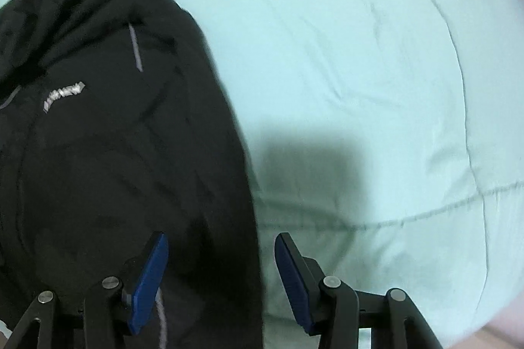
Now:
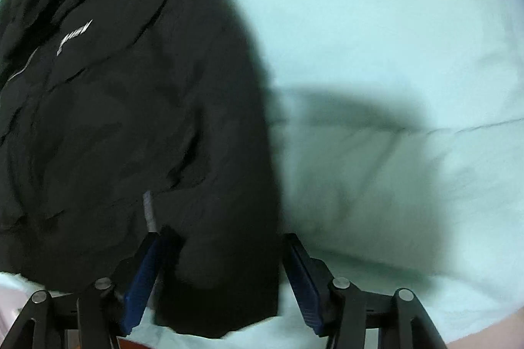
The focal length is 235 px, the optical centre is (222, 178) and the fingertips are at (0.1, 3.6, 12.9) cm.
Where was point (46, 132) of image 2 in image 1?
[37, 198]
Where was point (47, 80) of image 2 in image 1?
[31, 133]
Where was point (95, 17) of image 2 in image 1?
[89, 80]
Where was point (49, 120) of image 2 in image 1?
[40, 185]
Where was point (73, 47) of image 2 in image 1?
[64, 107]
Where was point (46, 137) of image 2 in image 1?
[36, 203]
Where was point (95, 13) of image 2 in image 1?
[90, 75]
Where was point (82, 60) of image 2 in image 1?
[76, 129]
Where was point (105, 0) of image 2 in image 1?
[101, 63]
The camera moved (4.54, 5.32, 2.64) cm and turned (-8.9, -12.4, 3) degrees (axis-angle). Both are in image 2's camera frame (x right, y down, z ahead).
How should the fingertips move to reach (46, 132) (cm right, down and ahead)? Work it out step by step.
In image 1: (37, 198)
Lens distortion: too large to triangulate
Estimated depth: about 18.6 cm
Right of the camera: about -17.9 cm
Down from the camera: about -4.7 cm
From the fingertips = (right, down, depth) - fingertips = (-17.9, -4.7, 18.6) - (0.1, 3.6, 12.9) = (-18.0, -8.3, 5.7) cm
If I closed now, would that point be between the fingertips? no
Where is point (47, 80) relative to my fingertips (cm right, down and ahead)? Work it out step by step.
In image 1: (31, 133)
Lens distortion: too large to triangulate
Estimated depth: about 20.1 cm
Right of the camera: about -20.7 cm
Down from the camera: about -11.5 cm
From the fingertips = (right, down, depth) - fingertips = (-20.7, -11.5, 20.1) - (0.1, 3.6, 12.9) = (-20.8, -15.1, 7.2) cm
If I closed now, would that point be between the fingertips? no
